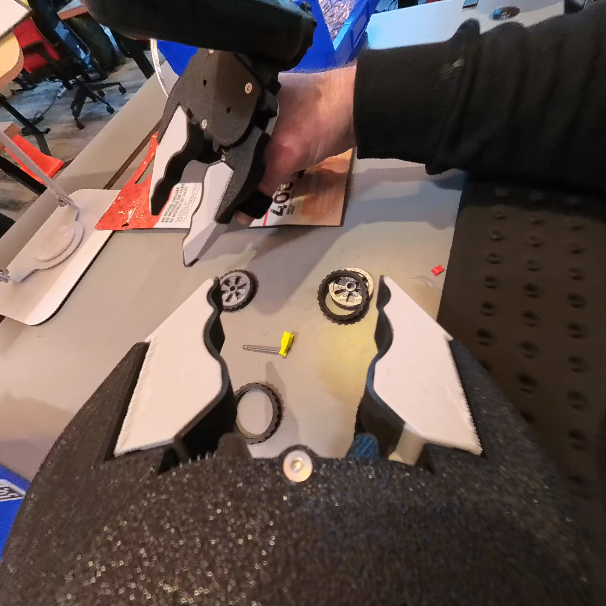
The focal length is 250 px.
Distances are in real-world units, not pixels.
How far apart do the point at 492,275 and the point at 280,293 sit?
172 millimetres

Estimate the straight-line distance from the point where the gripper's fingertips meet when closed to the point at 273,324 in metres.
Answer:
0.09

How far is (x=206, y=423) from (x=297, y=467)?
2.6 centimetres

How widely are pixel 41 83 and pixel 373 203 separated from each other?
20.064 feet

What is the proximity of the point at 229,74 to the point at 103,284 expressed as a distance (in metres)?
0.28

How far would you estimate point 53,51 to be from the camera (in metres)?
2.32

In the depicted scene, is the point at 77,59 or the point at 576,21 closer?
the point at 576,21

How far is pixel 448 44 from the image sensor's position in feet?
0.56

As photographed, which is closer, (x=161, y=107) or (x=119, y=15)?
(x=119, y=15)

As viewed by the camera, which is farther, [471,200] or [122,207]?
[122,207]

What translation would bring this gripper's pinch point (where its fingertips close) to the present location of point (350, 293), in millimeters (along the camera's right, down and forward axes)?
(42, 7, 75)

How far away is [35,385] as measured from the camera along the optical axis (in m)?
0.27

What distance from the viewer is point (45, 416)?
0.25 metres

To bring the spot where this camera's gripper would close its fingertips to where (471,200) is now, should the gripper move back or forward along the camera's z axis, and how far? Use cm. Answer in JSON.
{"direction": "forward", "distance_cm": 6.8}

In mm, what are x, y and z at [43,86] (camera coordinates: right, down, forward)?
(-3751, -3126, 3673)

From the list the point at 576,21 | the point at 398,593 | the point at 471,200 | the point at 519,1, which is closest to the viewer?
the point at 398,593

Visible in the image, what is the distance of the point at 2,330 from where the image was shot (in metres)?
0.33

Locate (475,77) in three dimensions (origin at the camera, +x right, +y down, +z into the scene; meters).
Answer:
(0.113, -0.147, 0.166)

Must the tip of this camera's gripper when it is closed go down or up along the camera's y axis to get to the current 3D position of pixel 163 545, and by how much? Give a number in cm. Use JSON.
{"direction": "down", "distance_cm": 5.5}

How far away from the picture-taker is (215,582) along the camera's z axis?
3.8cm

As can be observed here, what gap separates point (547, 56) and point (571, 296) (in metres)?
0.15

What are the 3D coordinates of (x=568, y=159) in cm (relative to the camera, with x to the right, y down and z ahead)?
(18.3, -9.9, 17.5)

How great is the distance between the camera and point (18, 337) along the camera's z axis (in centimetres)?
31.5

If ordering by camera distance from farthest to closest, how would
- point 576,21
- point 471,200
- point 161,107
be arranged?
point 161,107 > point 471,200 > point 576,21

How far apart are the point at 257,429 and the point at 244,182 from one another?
0.605 ft

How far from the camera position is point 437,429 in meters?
0.06

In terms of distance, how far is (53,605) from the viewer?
0.04 meters
